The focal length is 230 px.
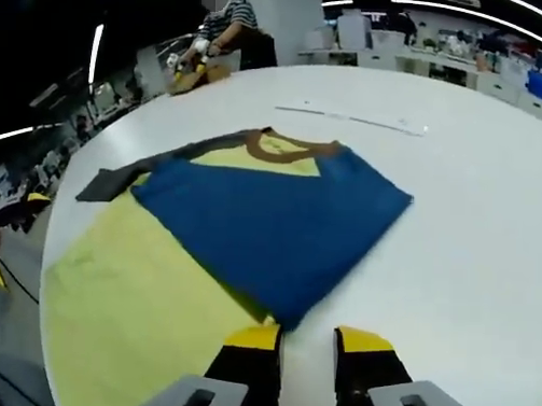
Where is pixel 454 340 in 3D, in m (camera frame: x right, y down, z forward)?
(0.097, 0.074, 0.077)

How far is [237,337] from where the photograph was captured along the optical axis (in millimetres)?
87

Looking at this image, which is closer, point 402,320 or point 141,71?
point 402,320

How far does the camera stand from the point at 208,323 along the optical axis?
127mm

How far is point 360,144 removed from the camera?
0.262 metres

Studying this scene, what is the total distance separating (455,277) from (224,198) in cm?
20.0

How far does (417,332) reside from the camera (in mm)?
90

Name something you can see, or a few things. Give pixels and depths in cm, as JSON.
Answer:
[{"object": "thin strip", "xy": [351, 119], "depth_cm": 33.2}, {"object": "brown collar", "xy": [291, 144], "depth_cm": 28.6}]

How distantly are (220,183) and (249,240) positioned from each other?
0.301 ft

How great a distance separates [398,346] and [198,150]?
1.133 ft

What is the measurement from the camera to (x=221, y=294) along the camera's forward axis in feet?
0.464

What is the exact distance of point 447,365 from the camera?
0.068 meters

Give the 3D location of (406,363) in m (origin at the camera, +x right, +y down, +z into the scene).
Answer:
(0.066, 0.082, 0.080)

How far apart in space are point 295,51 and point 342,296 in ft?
9.738

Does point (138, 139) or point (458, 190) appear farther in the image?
point (138, 139)

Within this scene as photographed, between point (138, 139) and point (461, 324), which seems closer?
point (461, 324)

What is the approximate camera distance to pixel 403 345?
88 mm

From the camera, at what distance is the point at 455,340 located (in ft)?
0.251
